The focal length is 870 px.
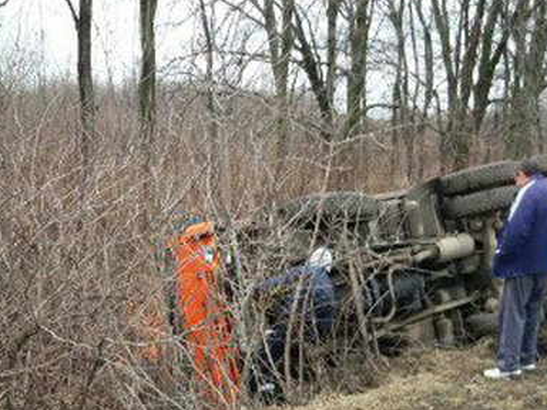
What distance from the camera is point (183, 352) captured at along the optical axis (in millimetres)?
6323

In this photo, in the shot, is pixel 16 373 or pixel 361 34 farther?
pixel 361 34

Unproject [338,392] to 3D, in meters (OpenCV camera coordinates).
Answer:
(0.53, 1.52, 7.05)

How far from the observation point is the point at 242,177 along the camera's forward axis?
282 inches

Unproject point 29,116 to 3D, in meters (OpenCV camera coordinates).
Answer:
(-1.98, -0.72, 7.17)

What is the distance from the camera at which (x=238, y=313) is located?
6588mm

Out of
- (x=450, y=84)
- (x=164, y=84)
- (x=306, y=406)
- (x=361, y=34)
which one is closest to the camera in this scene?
(x=306, y=406)

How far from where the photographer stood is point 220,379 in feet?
21.5

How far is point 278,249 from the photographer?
697cm

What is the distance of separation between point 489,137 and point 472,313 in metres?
9.38

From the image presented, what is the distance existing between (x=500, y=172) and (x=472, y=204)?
40cm

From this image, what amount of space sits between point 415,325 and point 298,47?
6.97 m

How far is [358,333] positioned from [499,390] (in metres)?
1.46

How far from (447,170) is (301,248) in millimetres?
7600

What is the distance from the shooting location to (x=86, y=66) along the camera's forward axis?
9322mm

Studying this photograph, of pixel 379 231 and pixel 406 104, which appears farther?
pixel 406 104

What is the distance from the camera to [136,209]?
6241mm

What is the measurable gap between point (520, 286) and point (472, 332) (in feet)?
5.27

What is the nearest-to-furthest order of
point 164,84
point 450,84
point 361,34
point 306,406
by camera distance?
point 306,406, point 164,84, point 361,34, point 450,84

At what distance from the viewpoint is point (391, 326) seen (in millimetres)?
7874

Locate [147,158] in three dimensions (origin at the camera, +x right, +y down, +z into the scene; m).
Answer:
(-0.98, -0.36, 6.86)

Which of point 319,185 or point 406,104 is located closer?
point 319,185

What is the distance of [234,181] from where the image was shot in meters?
7.14
